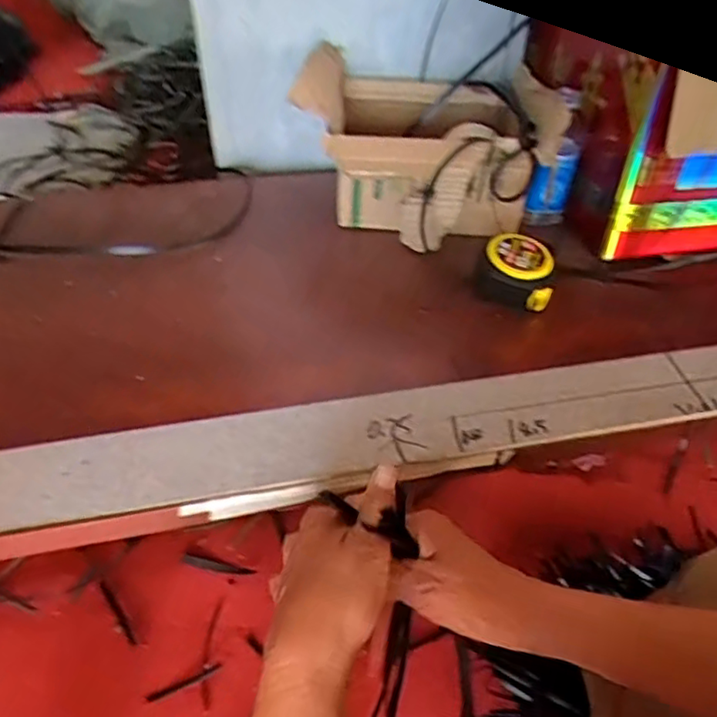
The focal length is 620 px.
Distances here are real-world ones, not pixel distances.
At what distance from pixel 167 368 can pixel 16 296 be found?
8.43 inches

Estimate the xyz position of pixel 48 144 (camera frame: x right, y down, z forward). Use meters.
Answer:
(-1.008, -0.697, 2.012)

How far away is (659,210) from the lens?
70.1 cm

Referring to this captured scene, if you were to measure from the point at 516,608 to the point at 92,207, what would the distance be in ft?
2.387

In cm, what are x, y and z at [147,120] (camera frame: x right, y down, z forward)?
(-73.0, -82.4, 214.0)

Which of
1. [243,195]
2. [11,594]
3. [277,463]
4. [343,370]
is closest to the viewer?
[277,463]

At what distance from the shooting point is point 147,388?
583 millimetres

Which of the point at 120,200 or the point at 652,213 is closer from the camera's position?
the point at 652,213

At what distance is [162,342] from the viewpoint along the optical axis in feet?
1.988

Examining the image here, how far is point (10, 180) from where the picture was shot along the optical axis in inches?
68.17

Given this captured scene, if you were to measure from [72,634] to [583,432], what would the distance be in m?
0.744

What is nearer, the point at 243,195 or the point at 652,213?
the point at 652,213

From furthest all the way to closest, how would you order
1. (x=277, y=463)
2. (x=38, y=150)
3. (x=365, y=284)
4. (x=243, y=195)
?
(x=38, y=150), (x=243, y=195), (x=365, y=284), (x=277, y=463)

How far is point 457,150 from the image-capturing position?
0.670m

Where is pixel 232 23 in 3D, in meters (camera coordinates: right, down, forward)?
(-0.158, -0.420, 0.774)

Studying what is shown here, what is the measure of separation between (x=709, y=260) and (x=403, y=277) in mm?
379

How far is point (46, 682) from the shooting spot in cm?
81.8

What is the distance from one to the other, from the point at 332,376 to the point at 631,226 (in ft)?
1.285

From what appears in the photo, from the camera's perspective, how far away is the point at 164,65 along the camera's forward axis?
2.279 meters

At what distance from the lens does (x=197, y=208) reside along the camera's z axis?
2.574 ft

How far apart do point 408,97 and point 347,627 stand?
2.279 feet

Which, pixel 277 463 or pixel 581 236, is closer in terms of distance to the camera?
pixel 277 463

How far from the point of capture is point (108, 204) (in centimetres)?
81.6
